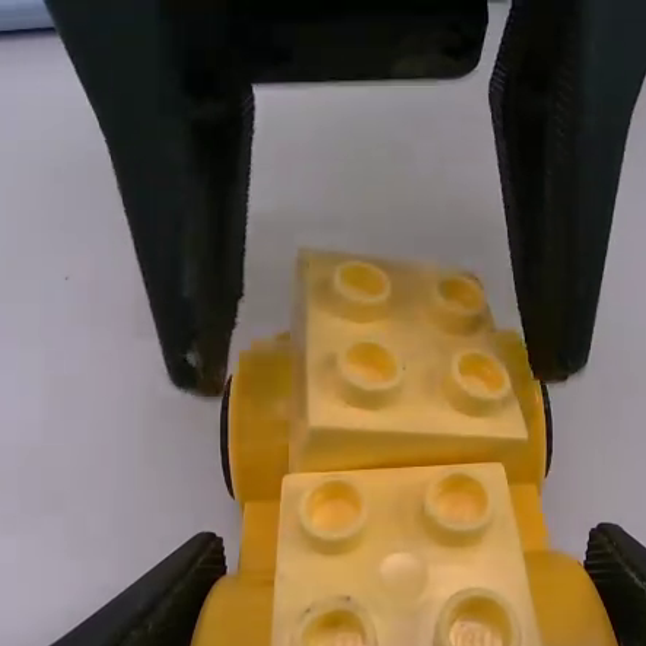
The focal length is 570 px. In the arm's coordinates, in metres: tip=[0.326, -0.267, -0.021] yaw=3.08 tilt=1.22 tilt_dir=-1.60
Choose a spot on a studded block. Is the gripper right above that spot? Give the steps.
Studded block: pixel (404, 573)
Spot straight below the gripper: (406, 562)
Gap right in the picture ≈ 0.002 m
Gap up in the picture ≈ -0.012 m
Picture right, in the arm's axes = (cos(yaw), sin(yaw)) = (cos(3.08), sin(3.08)) = (-0.998, 0.062)
Picture up, in the arm's axes = (-sin(yaw), cos(yaw)) = (-0.062, -0.998)
Move = gap right · picture right + gap up · picture up = 0.002 · (-0.998, 0.062) + (-0.012) · (-0.062, -0.998) = (-0.001, 0.012) m
Goal = tip + move = (0.326, -0.267) + (-0.001, 0.012) = (0.325, -0.255) m
Distance to move = √((-0.001)² + 0.012²) = 0.012 m
Lined up (within 0.02 m)? 0.012 < 0.02, so yes
